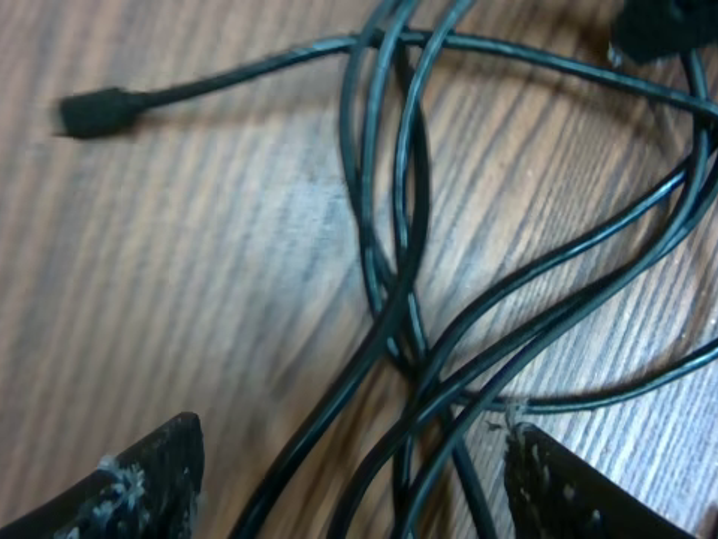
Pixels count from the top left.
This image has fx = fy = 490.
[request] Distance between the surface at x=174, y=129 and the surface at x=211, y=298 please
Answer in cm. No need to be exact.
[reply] 6 centimeters
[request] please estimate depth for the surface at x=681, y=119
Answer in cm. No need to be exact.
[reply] 15 centimeters
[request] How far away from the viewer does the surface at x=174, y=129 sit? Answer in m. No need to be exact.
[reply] 0.16 meters
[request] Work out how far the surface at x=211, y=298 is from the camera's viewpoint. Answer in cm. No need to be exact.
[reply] 15 centimeters
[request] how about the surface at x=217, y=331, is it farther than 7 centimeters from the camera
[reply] yes
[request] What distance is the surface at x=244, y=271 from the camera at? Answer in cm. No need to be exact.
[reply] 15 centimeters
